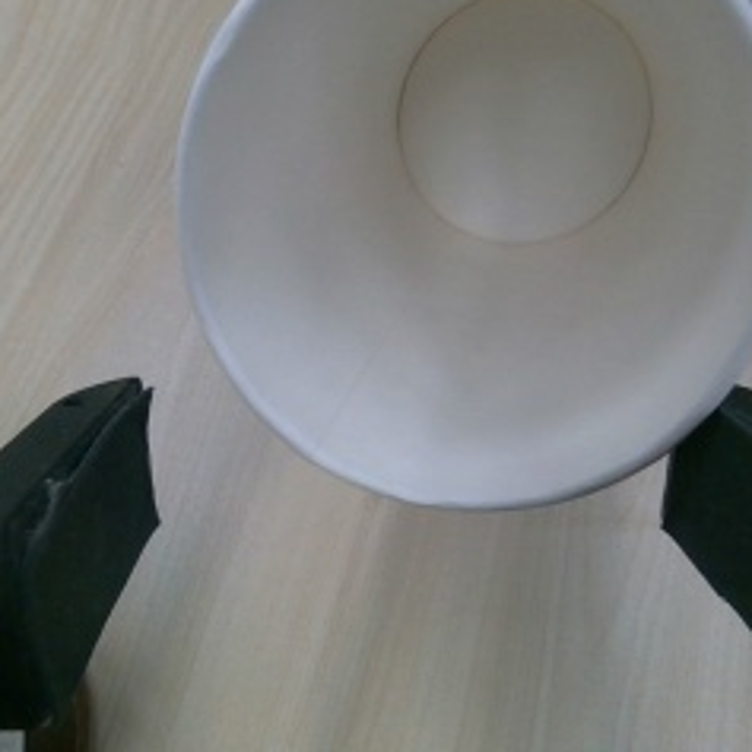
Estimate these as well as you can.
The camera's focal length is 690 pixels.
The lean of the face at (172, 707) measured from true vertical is 90°.
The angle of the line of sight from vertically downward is 20°.
